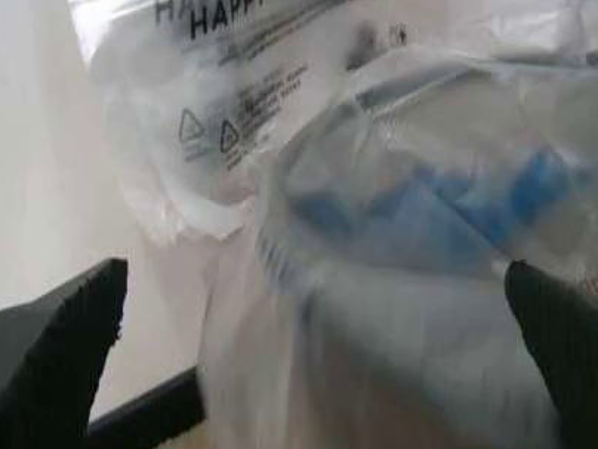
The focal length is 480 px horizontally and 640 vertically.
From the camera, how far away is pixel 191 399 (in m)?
0.477

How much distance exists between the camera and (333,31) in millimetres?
424

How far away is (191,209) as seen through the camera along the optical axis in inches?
13.69

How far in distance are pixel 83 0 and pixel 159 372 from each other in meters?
0.264

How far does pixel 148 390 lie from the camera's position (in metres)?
0.459

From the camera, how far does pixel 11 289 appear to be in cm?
37.7

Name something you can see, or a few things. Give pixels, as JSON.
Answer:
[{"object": "garbage bag", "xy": [440, 257]}]

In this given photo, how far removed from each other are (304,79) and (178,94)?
117 mm

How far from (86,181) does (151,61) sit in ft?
0.353

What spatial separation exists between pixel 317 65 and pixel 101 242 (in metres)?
0.215

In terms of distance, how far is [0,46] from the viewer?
334mm

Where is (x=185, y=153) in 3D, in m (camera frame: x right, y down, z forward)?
(-0.081, -0.037, 0.344)

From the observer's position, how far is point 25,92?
0.347 meters

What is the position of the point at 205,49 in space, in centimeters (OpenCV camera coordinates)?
(-6.5, -9.1, 34.0)

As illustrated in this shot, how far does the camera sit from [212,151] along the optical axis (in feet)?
1.158
